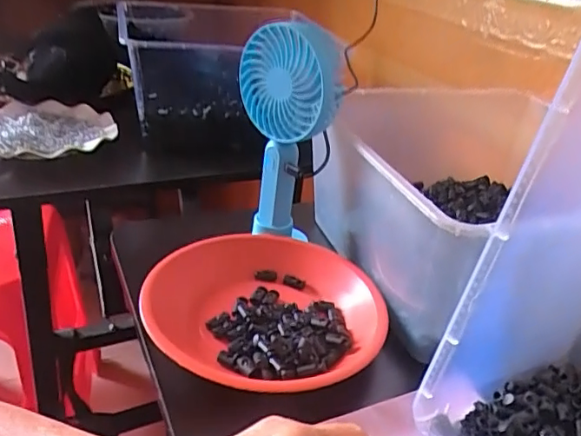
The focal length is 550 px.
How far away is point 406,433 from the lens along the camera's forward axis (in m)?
0.383

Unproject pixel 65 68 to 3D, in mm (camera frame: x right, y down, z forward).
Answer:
(-353, -235, 868)

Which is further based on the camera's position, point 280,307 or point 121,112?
point 121,112

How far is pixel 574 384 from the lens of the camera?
0.411 metres

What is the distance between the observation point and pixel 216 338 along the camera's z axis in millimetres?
438

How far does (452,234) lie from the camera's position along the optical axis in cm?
35.6

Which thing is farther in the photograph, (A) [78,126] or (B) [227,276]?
(A) [78,126]

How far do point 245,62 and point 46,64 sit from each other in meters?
0.545

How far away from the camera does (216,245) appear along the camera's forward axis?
52.1cm

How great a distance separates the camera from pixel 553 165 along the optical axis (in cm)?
31.5

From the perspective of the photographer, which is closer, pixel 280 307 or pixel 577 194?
pixel 577 194

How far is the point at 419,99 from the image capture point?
2.105 ft

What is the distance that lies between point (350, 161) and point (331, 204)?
0.083m

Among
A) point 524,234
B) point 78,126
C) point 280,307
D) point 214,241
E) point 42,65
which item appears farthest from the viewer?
point 42,65

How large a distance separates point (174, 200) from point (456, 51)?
493 millimetres

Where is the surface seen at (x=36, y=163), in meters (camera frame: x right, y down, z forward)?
(-0.310, -0.066, 0.674)

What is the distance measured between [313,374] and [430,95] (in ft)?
1.285

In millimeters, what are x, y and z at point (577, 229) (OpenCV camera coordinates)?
(189, 8, 366)

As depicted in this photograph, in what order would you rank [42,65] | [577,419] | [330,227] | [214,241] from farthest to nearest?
1. [42,65]
2. [330,227]
3. [214,241]
4. [577,419]

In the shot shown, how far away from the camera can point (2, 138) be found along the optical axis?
65.2cm

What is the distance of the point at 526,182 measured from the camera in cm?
31.2

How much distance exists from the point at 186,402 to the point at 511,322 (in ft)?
0.768

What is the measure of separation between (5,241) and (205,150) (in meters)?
0.449
